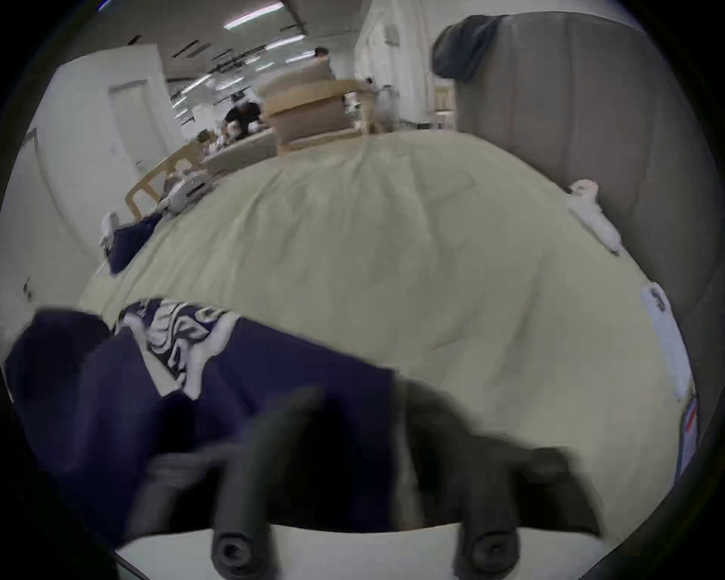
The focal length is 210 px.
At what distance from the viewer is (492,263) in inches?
5.94

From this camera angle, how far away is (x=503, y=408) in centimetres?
8.7

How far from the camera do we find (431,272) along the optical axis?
0.508 ft

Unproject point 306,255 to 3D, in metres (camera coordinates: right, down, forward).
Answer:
(-0.050, -0.032, 0.187)

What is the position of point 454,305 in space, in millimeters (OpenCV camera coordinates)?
(61, 10, 133)

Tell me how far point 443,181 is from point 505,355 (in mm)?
228

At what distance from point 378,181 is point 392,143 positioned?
0.703 ft

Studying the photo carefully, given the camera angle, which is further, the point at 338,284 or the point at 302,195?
the point at 302,195

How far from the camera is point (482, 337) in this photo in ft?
0.378

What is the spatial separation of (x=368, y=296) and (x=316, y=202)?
162 mm

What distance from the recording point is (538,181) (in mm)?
232

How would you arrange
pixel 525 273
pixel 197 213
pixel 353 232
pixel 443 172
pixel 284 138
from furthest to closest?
1. pixel 284 138
2. pixel 197 213
3. pixel 443 172
4. pixel 353 232
5. pixel 525 273

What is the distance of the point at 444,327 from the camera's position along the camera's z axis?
0.124m

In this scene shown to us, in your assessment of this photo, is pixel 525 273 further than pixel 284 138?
No

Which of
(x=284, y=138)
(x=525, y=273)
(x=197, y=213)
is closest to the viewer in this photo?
(x=525, y=273)

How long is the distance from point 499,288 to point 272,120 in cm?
123.1

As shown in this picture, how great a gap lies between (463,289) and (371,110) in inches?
47.13

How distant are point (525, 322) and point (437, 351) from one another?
6.5 cm

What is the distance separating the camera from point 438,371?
101 mm

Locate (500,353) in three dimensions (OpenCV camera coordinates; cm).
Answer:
(8.1, 3.7, 10.6)

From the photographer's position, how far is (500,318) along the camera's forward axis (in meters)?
0.120

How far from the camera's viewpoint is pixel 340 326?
138mm

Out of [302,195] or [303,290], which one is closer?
[303,290]
